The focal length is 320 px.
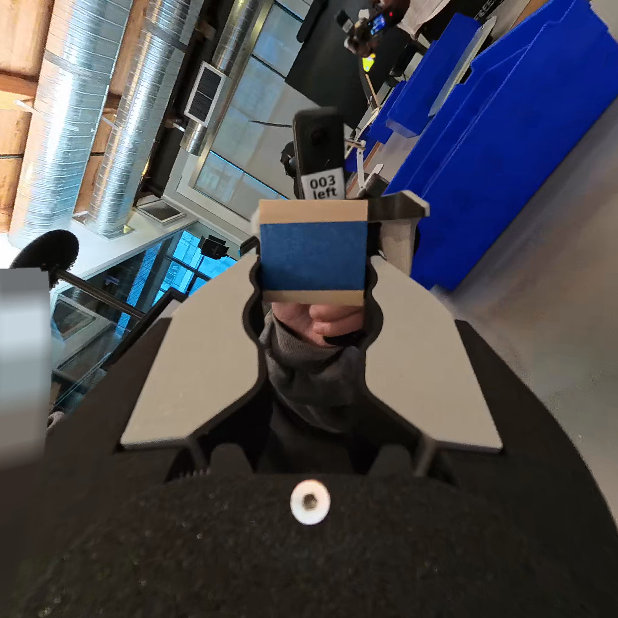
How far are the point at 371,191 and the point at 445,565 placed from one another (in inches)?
35.11

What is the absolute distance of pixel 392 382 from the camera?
7.5 centimetres

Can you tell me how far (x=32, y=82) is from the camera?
102.07 inches

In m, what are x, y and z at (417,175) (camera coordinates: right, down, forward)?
(0.180, -0.223, 0.501)

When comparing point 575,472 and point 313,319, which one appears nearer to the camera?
point 575,472

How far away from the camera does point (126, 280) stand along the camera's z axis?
14.896 feet

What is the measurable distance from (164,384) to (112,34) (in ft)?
10.88

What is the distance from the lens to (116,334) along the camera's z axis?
4.18 m

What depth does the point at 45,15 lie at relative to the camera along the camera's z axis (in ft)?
7.74

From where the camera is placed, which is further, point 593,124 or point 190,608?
point 593,124

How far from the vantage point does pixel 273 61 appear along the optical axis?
422.4cm

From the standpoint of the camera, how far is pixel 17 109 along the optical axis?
2.37 m

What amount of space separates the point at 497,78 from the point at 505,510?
57.7 cm

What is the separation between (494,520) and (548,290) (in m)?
0.27

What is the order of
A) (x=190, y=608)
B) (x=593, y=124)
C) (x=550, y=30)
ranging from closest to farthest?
(x=190, y=608) → (x=550, y=30) → (x=593, y=124)

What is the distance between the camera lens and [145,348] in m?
0.08

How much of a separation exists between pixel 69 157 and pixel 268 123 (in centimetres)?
255.3

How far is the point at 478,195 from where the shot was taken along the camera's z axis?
0.32 m

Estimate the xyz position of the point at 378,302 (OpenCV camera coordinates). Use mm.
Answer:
(22, -3, 98)

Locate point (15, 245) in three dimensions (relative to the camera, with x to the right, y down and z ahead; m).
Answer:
(-2.646, -0.589, 2.871)

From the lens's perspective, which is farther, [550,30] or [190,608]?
[550,30]

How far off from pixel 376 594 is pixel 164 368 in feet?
0.20

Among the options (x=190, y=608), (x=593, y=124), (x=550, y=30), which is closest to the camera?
(x=190, y=608)
